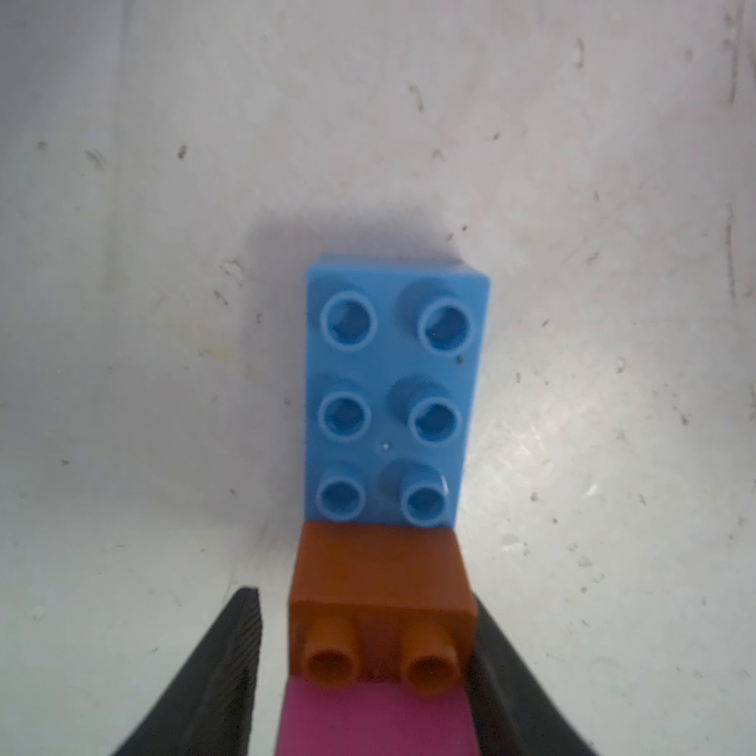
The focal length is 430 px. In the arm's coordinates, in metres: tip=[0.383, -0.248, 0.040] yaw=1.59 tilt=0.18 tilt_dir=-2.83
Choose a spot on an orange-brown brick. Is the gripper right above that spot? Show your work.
Orange-brown brick: pixel (379, 574)
Going straight down, the gripper lands at: (360, 612)
Error right in the image ≈ 0.004 m
Error up in the image ≈ 0.022 m
Image right, in the arm's axes = (cos(yaw), sin(yaw)) = (cos(1.59), sin(1.59)) = (-0.019, 1.000)
Image up, in the arm's axes = (-sin(yaw), cos(yaw)) = (-1.000, -0.019)
Move = error right × image right + error up × image up = 0.004 × (-0.019, 1.000) + 0.022 × (-1.000, -0.019) = (-0.022, 0.004) m
Goal = tip + move = (0.383, -0.248) + (-0.022, 0.004) = (0.361, -0.244) m
Distance to move = √((-0.022)² + 0.004²) = 0.022 m
Lined up (within 0.02 m)? 0.022 ≥ 0.02, so no
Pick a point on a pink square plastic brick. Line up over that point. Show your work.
Pink square plastic brick: pixel (373, 719)
Going straight down, the gripper lands at: (360, 612)
Error right in the image ≈ 0.004 m
Error up in the image ≈ 0.005 m (measured in the arm's xy plane; from this camera angle, the point appears below the landing spot)
Image right, in the arm's axes = (cos(yaw), sin(yaw)) = (cos(1.59), sin(1.59)) = (-0.019, 1.000)
Image up, in the arm's axes = (-sin(yaw), cos(yaw)) = (-1.000, -0.019)
Move = error right × image right + error up × image up = 0.004 × (-0.019, 1.000) + 0.005 × (-1.000, -0.019) = (-0.005, 0.004) m
Goal = tip + move = (0.383, -0.248) + (-0.005, 0.004) = (0.378, -0.244) m
Distance to move = √((-0.005)² + 0.004²) = 0.006 m
Lined up before moving (within 0.02 m)? 0.006 < 0.02, so yes
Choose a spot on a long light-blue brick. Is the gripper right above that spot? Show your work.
Long light-blue brick: pixel (392, 392)
Going straight down, the gripper lands at: (360, 612)
Error right in the image ≈ 0.006 m
Error up in the image ≈ 0.050 m
Image right, in the arm's axes = (cos(yaw), sin(yaw)) = (cos(1.59), sin(1.59)) = (-0.019, 1.000)
Image up, in the arm's axes = (-sin(yaw), cos(yaw)) = (-1.000, -0.019)
Move = error right × image right + error up × image up = 0.006 × (-0.019, 1.000) + 0.050 × (-1.000, -0.019) = (-0.050, 0.005) m
Goal = tip + move = (0.383, -0.248) + (-0.050, 0.005) = (0.333, -0.243) m
Distance to move = √((-0.050)² + 0.005²) = 0.050 m
Lined up (within 0.02 m)? 0.050 ≥ 0.02, so no
